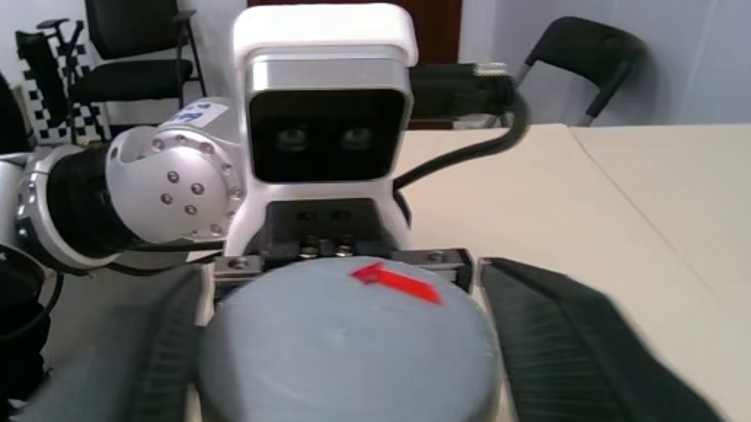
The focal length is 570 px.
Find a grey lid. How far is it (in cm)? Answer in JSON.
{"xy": [334, 374], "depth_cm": 8.2}
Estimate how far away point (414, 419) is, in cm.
7.6
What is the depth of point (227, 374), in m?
0.084
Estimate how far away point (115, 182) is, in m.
0.269
